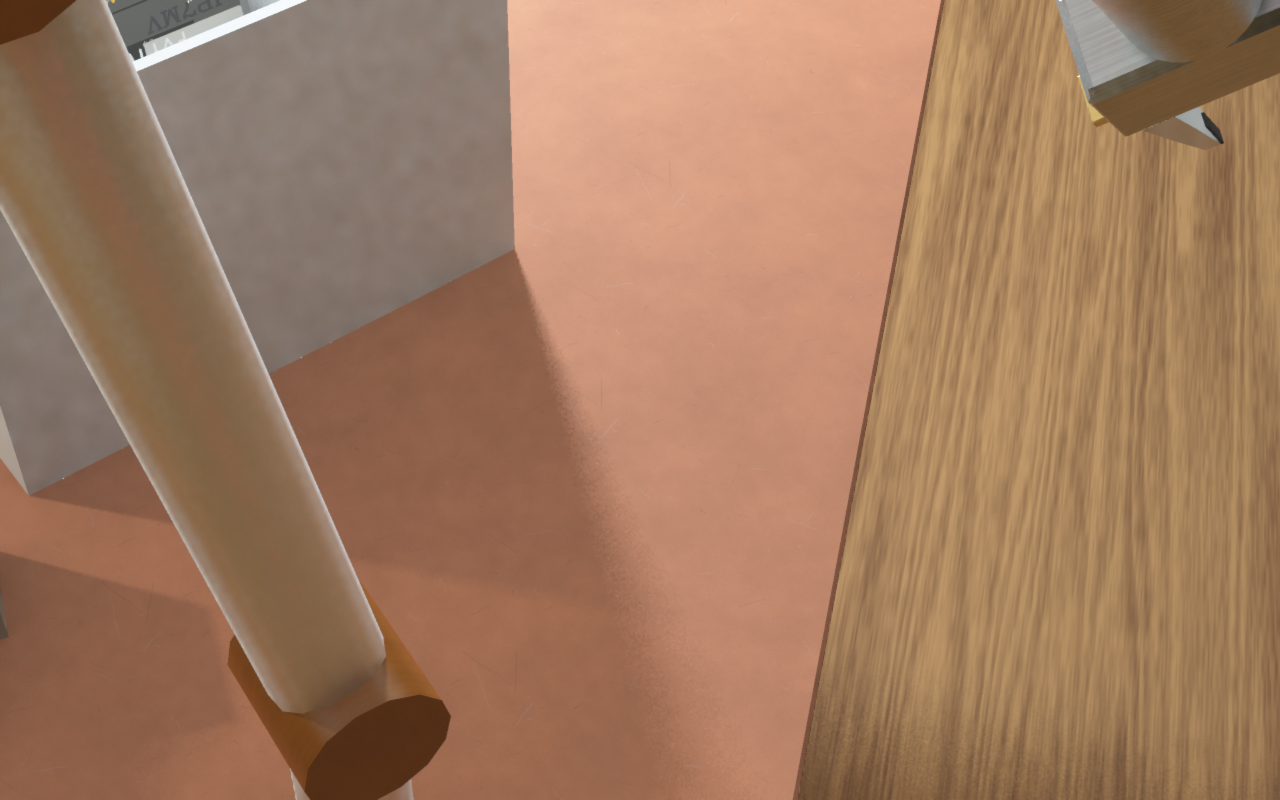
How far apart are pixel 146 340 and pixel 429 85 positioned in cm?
50.8

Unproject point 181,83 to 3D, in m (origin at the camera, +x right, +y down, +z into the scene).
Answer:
(-0.207, -0.143, 0.897)

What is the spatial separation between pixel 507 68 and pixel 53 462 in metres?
0.30

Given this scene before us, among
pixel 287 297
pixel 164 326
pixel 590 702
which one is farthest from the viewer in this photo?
pixel 287 297

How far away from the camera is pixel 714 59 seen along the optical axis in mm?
1246

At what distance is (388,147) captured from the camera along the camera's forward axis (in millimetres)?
1009

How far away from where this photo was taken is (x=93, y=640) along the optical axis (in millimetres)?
937

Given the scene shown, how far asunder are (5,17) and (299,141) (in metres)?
0.55

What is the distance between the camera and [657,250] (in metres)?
1.13

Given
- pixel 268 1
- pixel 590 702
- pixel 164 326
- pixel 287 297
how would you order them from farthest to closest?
1. pixel 268 1
2. pixel 287 297
3. pixel 590 702
4. pixel 164 326

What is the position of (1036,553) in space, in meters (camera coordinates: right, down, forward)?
(0.380, 0.147, 1.904)

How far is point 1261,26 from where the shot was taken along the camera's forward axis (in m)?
0.68

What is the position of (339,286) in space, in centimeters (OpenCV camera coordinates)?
(-15.9, -6.0, 104.9)

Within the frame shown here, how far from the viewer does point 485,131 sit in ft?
3.44

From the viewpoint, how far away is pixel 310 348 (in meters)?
1.06

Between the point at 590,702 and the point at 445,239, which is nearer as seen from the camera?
the point at 590,702

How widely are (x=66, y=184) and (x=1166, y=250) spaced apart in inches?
73.83

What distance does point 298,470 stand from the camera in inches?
23.34

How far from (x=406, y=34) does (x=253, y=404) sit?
0.45 metres

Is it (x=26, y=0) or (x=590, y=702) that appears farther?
(x=590, y=702)

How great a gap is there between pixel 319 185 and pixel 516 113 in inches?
9.38

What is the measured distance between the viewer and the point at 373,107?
0.98 meters

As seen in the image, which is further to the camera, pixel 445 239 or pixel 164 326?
pixel 445 239
